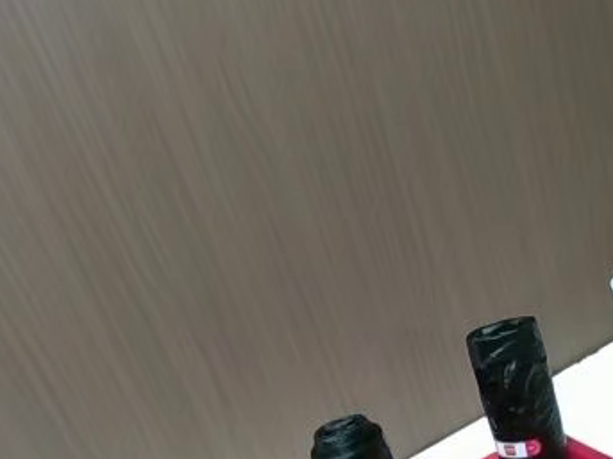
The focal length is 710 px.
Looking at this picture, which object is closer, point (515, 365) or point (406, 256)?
point (515, 365)

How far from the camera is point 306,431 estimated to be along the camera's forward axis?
588 millimetres

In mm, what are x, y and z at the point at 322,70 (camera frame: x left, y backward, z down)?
(-14, -563, -123)

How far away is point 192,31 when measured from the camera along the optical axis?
0.530 meters

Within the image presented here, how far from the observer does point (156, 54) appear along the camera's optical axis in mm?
525

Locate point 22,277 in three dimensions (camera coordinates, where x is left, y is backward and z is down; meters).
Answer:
(0.192, -0.510, 0.034)

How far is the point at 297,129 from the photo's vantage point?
561 mm

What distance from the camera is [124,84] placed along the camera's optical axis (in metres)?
0.520

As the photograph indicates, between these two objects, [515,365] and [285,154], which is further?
[285,154]

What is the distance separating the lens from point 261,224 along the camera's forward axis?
0.560 m

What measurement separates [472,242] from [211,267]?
0.760 ft

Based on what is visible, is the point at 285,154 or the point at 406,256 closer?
the point at 285,154

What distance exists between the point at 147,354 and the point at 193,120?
0.578 ft

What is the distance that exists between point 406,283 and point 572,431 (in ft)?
0.632

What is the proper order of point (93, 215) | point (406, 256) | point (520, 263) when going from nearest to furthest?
point (93, 215) < point (406, 256) < point (520, 263)

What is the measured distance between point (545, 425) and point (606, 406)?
21.2cm

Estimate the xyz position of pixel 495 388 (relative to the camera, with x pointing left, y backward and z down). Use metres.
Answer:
(-0.114, -0.408, 0.096)

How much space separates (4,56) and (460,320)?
40.6 cm

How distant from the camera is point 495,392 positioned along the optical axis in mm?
408

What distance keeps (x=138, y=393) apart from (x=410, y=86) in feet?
1.064

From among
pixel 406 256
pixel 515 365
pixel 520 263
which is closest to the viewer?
pixel 515 365

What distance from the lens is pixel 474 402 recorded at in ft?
2.102

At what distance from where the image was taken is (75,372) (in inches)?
20.71
